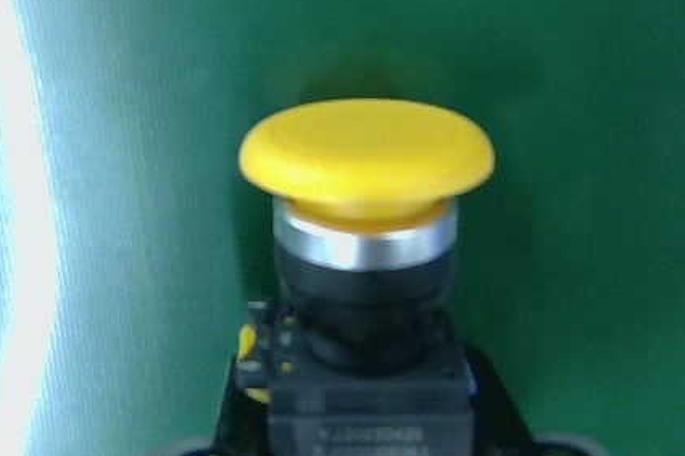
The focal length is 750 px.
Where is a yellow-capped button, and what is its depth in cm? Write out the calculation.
Location: (361, 161)
Edge pixels: (240, 154), (493, 170)
Size in the image = √((493 - 240)² + (170 - 154)²) = 254 px
True size ≈ 4.1 cm
Distance = focal length × true size / size in the image = 750 × 4.1 / 254 = 12.1 cm
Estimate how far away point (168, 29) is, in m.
0.138
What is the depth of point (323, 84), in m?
0.139
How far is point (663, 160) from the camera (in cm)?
14.0
